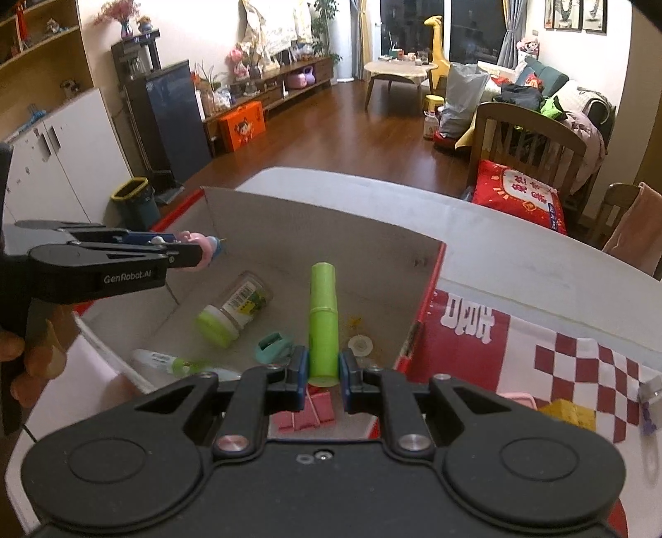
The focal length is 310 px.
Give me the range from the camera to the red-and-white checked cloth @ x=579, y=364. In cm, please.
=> Approximately 25 centimeters
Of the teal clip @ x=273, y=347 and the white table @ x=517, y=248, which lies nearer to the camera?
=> The teal clip
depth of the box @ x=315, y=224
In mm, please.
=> Approximately 300 millimeters
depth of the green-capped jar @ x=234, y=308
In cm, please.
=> Approximately 30 centimeters
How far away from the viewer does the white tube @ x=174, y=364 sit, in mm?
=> Approximately 283 millimeters
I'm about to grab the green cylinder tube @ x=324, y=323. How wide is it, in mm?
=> Approximately 15 millimeters
